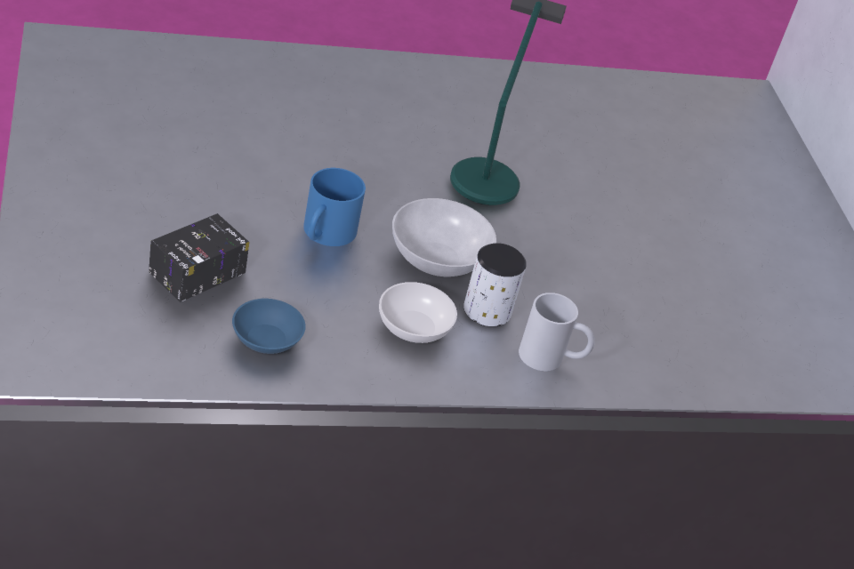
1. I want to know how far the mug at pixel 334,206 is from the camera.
2.12 metres.
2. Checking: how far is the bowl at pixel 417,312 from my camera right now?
2.09 metres.
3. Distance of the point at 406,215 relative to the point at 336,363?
0.33 metres.
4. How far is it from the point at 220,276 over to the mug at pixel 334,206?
0.21 metres.
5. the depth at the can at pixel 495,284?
2.04 metres.
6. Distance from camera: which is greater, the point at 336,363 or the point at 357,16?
The point at 357,16.
